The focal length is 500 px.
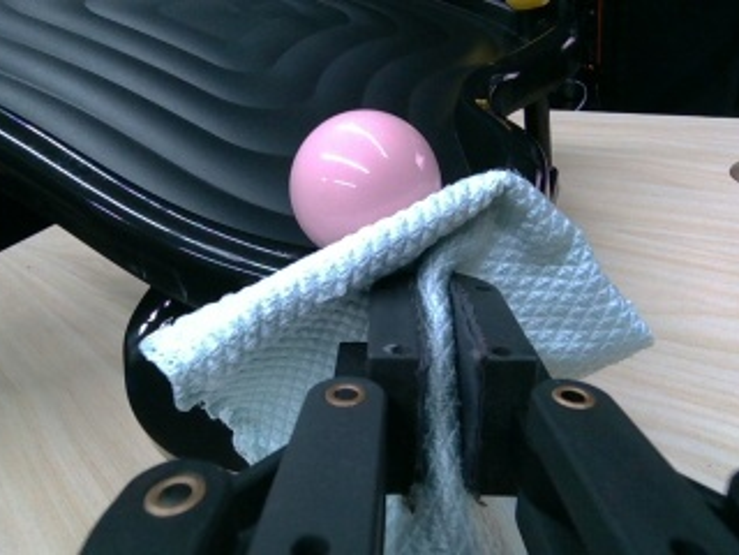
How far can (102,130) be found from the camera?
15.1cm

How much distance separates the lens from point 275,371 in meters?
0.100

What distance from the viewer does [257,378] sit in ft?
0.324

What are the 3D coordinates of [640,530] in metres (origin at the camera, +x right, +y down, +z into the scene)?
(0.025, 0.024, 0.046)

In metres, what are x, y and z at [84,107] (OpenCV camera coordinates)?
(-0.088, -0.052, 0.155)

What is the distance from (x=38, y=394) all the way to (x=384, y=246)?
0.288m

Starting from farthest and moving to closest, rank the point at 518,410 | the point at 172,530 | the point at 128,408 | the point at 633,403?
the point at 128,408 > the point at 633,403 > the point at 518,410 > the point at 172,530

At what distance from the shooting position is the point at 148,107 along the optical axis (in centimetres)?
16.6

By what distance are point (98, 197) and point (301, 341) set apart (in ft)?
0.259

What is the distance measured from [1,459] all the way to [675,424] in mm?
311

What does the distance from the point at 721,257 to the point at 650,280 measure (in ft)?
0.135

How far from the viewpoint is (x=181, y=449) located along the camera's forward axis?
0.728 feet

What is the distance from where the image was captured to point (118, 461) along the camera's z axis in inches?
9.29

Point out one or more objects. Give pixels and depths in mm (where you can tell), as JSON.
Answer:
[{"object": "glossy pink ball", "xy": [366, 174]}, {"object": "pale blue waffle-weave cloth", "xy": [516, 262], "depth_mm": 112}, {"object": "black wavy tray", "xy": [123, 105], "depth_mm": 164}]

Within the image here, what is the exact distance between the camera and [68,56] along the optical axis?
16.9cm

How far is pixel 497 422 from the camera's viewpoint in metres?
0.074

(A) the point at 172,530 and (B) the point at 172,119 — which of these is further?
(B) the point at 172,119

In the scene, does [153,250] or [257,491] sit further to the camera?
[153,250]
